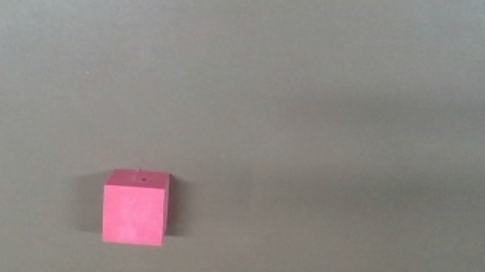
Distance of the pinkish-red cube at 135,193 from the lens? 55.5 centimetres or so.
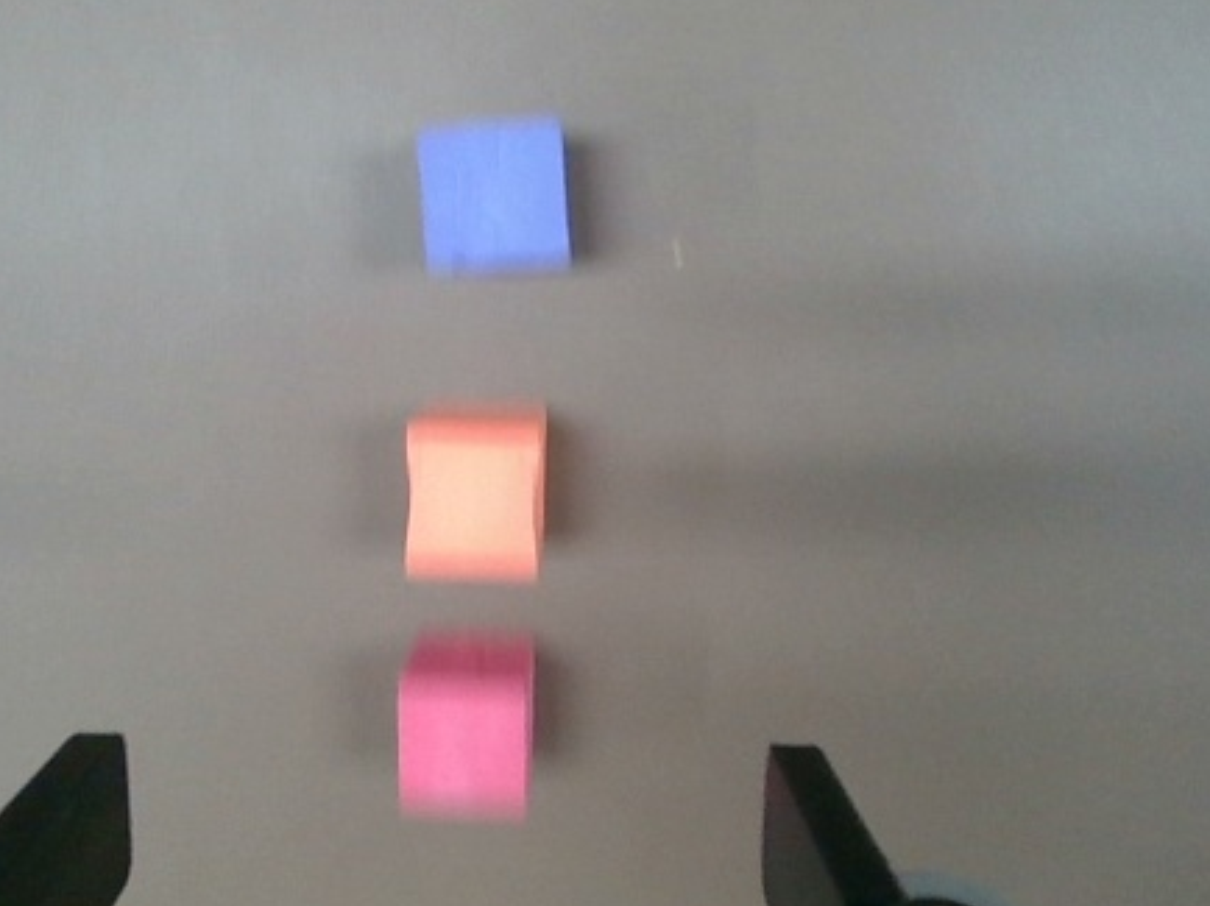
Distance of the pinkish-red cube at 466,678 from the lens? 50.5 centimetres or so.
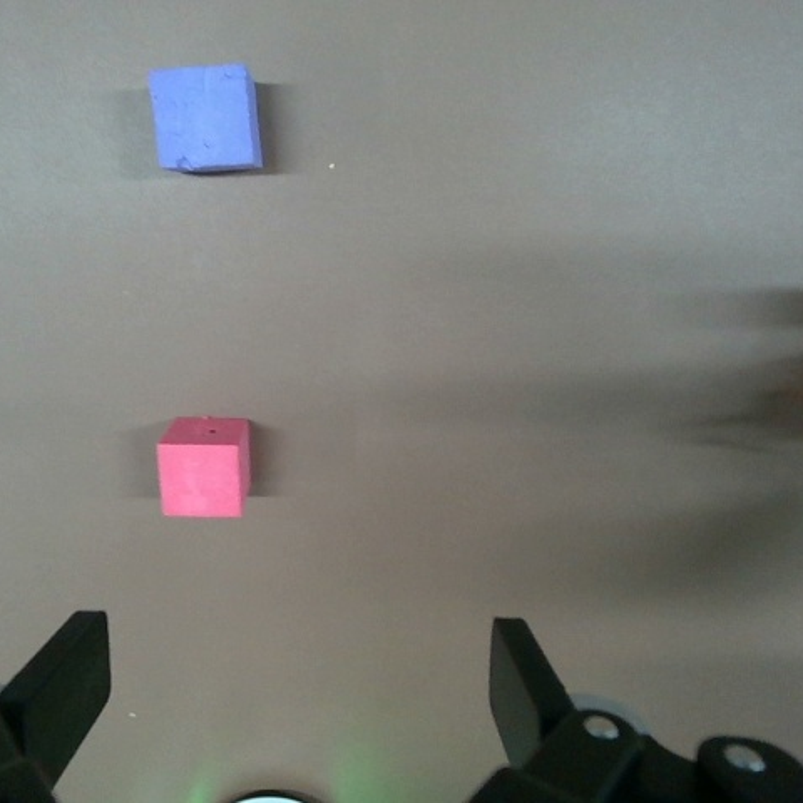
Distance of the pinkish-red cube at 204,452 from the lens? 47.8 centimetres or so.
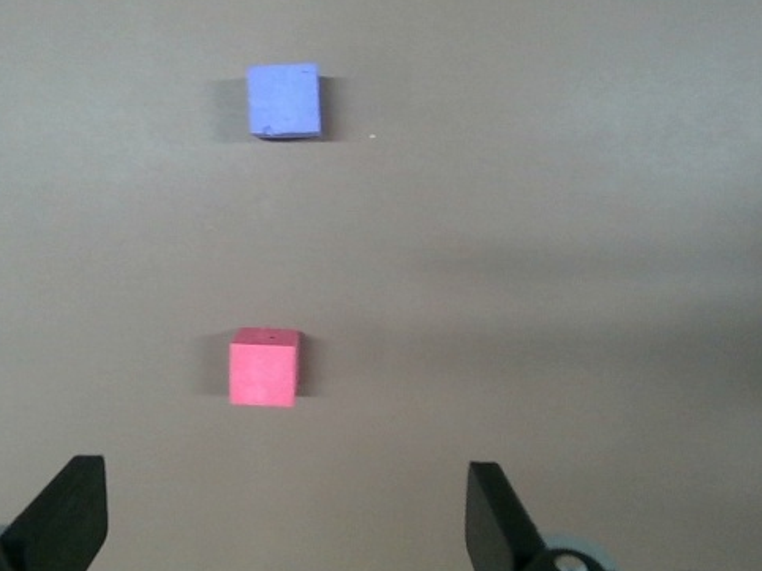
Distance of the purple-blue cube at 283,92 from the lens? 53.6 centimetres or so.
